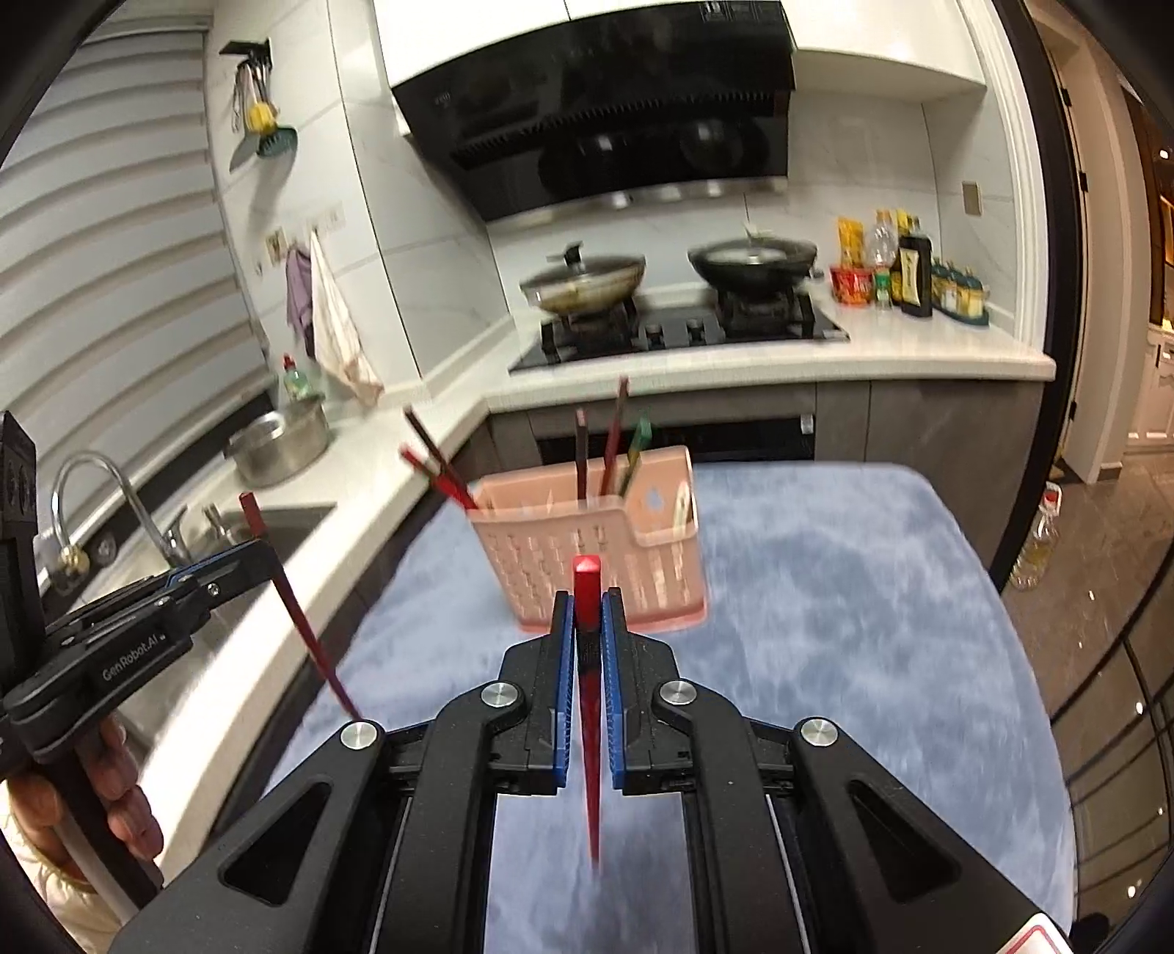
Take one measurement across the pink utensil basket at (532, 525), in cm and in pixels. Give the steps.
True size ≈ 17.8 cm
Opposite edges: (492, 565), (698, 534)
Size in the image = √((698 - 492)² + (565 - 534)²) = 208 px
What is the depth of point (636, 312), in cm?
118.2
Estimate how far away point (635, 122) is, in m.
0.836
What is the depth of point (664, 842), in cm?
23.6
